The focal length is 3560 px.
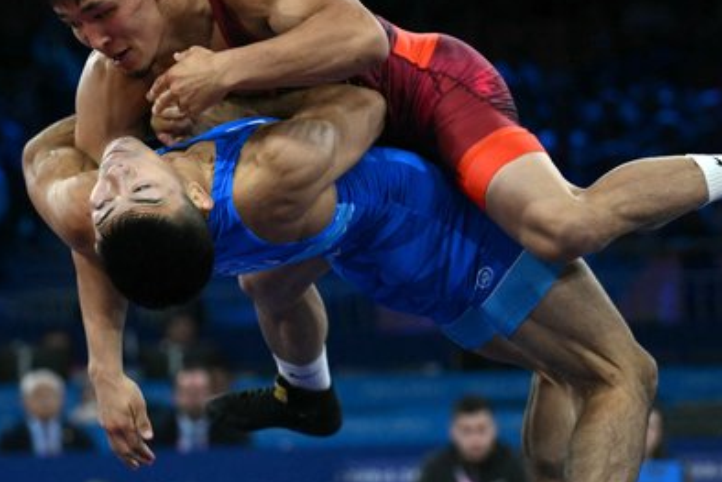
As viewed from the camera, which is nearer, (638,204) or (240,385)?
(638,204)

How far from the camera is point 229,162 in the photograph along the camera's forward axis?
22.6 ft

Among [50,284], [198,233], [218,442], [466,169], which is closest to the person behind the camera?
[198,233]

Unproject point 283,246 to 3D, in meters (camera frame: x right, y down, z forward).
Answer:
(-0.15, 0.01, 7.08)

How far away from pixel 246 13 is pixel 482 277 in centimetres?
75

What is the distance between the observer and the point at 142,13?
729 centimetres

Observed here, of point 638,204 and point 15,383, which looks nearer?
point 638,204

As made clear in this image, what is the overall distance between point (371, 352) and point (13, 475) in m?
6.00

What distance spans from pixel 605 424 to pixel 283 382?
194cm

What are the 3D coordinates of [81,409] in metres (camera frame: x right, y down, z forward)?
(-1.43, 0.87, 18.29)

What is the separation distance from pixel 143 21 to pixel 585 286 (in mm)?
1106

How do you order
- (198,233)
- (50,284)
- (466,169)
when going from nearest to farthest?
(198,233)
(466,169)
(50,284)

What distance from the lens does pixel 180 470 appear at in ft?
49.5

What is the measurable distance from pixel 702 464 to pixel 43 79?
15.7 metres

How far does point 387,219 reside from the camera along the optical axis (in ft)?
24.4

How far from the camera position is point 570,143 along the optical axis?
25324 millimetres

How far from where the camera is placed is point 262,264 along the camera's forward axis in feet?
24.0

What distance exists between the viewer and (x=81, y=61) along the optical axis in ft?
102

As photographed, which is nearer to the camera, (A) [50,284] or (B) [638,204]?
(B) [638,204]

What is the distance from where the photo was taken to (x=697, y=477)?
14860 mm

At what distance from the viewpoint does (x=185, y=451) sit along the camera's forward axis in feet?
49.4

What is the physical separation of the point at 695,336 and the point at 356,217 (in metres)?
13.3

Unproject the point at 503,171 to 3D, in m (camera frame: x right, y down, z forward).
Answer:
(0.29, -0.14, 7.34)
